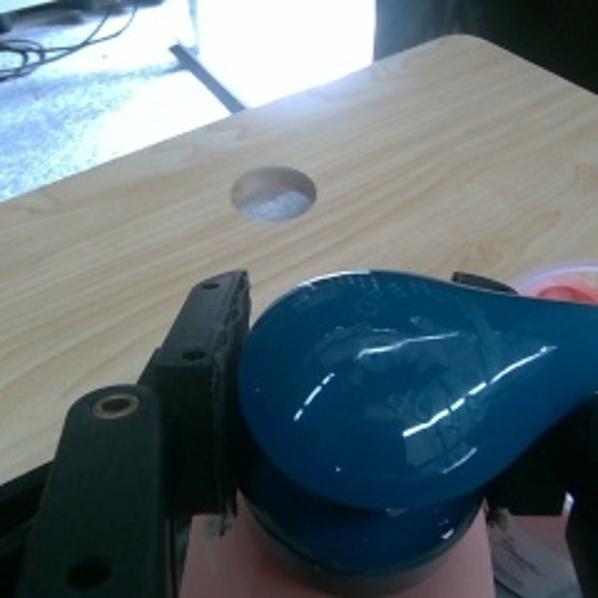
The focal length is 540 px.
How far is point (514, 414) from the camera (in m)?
0.071
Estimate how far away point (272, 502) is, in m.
0.077
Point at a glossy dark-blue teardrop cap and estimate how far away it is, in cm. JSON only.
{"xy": [394, 399], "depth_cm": 6.9}
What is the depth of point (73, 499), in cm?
5.6
